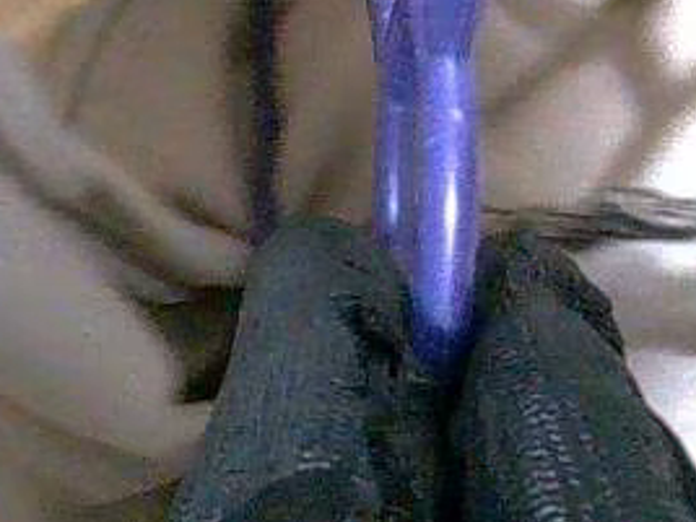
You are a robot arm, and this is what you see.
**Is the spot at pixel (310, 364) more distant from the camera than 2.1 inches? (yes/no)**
Yes

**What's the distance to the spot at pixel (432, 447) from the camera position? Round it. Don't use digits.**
Three inches

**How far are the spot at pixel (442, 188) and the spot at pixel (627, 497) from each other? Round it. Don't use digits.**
One inch

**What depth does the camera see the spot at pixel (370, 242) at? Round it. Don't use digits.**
Three inches

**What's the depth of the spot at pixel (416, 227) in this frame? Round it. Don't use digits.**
Three inches

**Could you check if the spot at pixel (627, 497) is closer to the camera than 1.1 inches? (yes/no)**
No

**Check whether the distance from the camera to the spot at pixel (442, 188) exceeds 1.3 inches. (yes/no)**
Yes

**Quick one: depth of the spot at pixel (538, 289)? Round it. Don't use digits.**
Three inches

